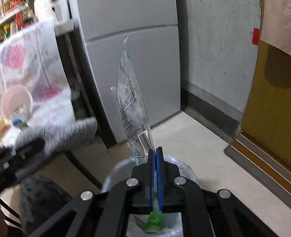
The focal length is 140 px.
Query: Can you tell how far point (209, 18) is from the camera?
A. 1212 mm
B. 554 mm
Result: B
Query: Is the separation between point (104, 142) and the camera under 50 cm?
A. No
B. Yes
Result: A
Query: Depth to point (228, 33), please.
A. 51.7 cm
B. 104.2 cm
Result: A
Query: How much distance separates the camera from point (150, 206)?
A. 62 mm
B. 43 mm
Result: A
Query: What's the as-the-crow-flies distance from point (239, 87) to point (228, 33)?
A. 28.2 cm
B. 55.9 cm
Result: A
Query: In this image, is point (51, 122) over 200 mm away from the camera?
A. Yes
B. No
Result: A
